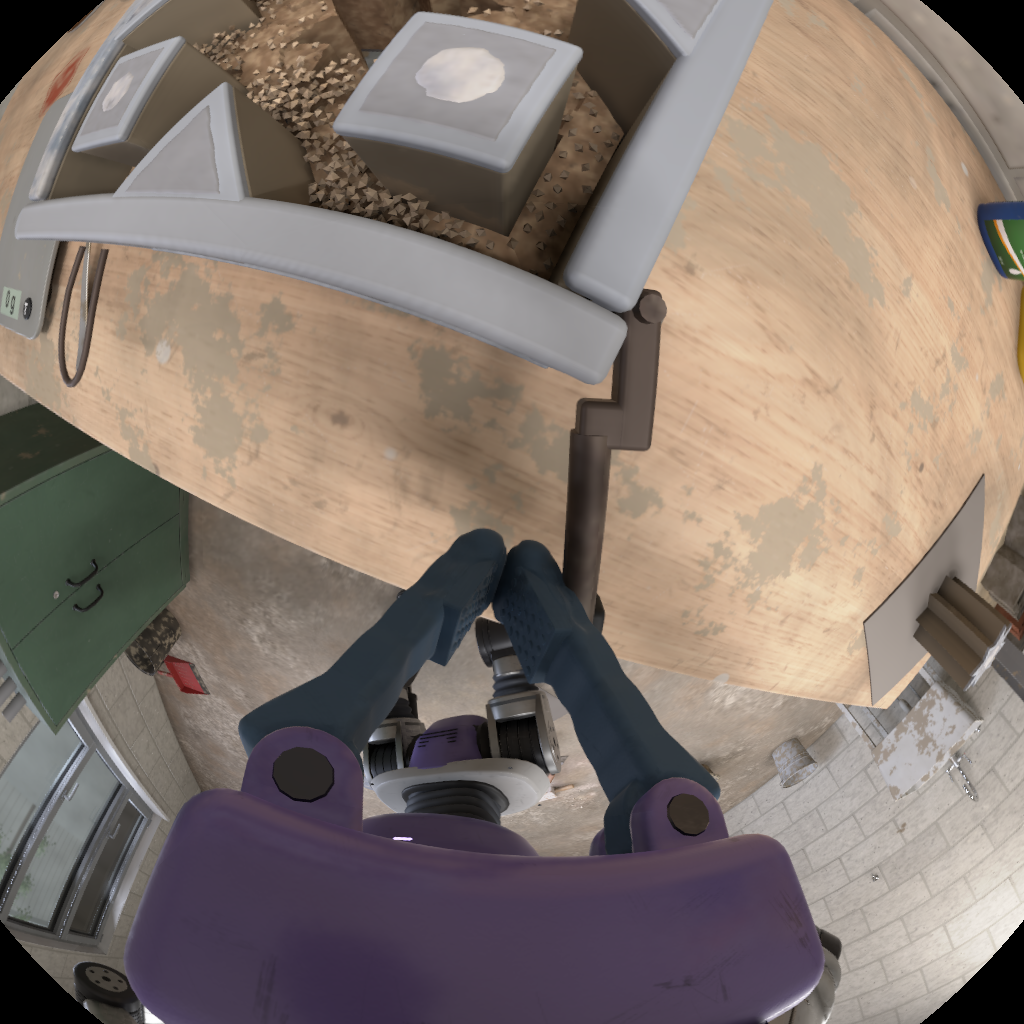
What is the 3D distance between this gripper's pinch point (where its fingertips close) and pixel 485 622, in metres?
0.784

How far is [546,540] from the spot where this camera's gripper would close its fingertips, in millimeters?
70

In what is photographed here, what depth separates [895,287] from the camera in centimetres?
13.6

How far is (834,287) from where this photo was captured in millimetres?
143

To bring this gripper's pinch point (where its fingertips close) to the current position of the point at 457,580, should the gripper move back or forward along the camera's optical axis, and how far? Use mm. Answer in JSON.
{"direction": "back", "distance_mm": 32}

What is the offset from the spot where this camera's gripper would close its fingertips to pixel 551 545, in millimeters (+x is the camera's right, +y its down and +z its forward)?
(25, -2, 68)

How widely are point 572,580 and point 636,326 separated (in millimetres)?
73

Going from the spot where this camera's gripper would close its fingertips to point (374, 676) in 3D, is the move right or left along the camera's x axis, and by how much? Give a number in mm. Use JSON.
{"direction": "left", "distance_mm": 22}

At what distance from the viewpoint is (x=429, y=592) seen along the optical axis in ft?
0.315

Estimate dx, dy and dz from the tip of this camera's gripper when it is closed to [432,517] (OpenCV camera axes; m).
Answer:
(-0.035, -0.017, 0.060)

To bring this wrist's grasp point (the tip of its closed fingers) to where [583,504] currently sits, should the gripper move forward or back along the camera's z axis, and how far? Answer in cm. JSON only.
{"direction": "back", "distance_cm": 3.0}

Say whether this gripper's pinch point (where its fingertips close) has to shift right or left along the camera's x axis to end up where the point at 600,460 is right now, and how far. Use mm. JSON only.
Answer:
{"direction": "right", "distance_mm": 27}

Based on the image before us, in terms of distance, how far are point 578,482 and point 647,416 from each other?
0.025 meters

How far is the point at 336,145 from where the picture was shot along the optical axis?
3.03 inches

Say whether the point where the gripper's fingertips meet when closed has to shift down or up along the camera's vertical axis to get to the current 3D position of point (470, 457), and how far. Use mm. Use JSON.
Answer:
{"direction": "up", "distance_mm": 45}

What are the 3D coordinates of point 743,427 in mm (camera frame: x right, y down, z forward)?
(120, -44, 177)

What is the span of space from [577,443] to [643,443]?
0.058 ft

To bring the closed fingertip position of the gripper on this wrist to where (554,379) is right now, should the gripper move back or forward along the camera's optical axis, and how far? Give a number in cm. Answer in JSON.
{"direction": "forward", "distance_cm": 3.5}

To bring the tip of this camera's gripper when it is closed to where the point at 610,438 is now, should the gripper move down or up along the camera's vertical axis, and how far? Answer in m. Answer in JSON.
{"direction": "up", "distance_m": 0.038}

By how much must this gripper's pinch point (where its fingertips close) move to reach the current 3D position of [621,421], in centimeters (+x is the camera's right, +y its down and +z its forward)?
(3.2, -4.2, -3.8)
